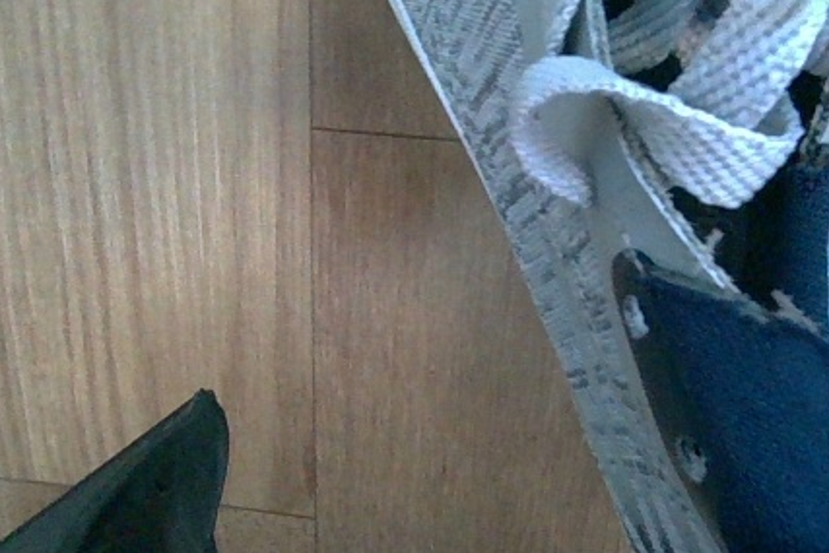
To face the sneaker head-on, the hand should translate 1.2 cm to the right and 5.4 cm up.
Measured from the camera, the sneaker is 7.0 cm away.
